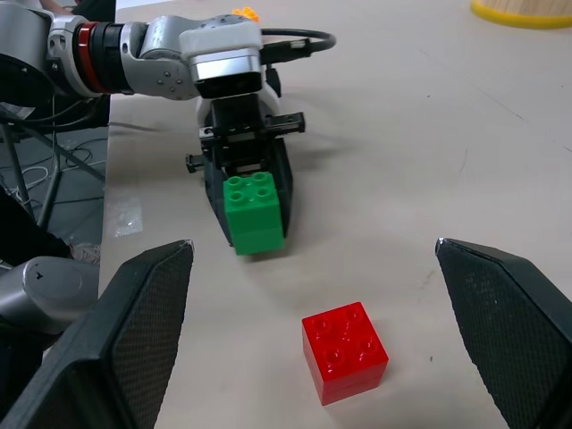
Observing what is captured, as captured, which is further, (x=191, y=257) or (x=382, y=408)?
(x=382, y=408)

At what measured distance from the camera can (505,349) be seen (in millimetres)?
72

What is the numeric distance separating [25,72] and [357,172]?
0.872 ft

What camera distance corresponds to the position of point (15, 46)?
0.837 ft

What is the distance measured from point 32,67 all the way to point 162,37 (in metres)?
0.098

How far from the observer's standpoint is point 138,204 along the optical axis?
28.1 cm

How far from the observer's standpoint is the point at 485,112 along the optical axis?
1.120ft

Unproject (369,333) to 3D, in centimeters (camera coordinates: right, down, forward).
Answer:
(3.8, 5.4, 15.9)

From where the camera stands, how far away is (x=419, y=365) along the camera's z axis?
17.9cm

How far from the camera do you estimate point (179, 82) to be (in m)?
0.290

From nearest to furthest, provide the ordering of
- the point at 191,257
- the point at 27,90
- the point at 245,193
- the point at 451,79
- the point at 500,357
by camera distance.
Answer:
the point at 500,357
the point at 191,257
the point at 245,193
the point at 27,90
the point at 451,79

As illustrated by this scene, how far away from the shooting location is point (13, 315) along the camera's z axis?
35.0 cm

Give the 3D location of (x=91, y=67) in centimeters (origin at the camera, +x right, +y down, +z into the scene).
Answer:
(-15.3, -11.7, 28.0)

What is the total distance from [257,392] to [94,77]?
26.8 cm

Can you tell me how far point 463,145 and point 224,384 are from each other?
0.267 meters

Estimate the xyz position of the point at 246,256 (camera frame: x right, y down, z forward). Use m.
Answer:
(-0.025, 0.028, 0.237)

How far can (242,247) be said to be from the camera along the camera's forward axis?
21.8 centimetres

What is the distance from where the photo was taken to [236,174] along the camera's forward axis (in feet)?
0.870

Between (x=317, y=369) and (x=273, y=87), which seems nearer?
(x=317, y=369)

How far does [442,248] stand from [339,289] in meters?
0.122

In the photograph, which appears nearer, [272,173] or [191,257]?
[191,257]

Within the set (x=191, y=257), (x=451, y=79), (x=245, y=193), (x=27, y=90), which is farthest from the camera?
(x=451, y=79)

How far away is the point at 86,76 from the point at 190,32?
13.6 cm
